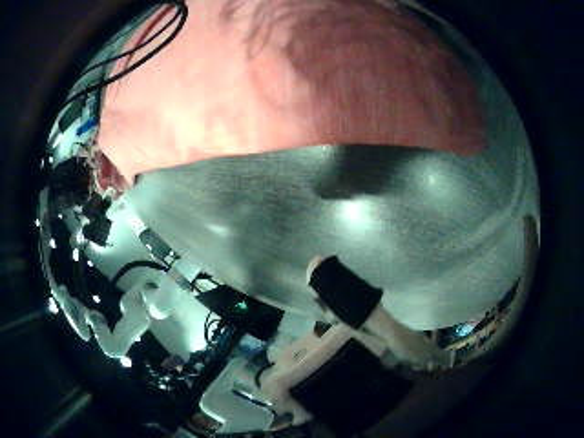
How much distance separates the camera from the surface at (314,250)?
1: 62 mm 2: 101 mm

2: 101 mm

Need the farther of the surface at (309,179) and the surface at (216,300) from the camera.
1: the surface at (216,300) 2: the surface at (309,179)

1: the surface at (216,300)

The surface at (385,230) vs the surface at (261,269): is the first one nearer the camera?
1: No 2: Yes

2: Yes

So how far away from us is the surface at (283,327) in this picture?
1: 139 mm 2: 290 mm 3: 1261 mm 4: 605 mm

2: 290 mm

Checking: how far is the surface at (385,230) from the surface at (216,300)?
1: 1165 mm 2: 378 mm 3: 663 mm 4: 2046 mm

3: 663 mm

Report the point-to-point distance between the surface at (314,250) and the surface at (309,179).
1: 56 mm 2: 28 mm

1: 56 mm

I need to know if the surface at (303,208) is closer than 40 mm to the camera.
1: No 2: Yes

1: No

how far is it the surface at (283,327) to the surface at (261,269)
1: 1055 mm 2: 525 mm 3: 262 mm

3: 262 mm

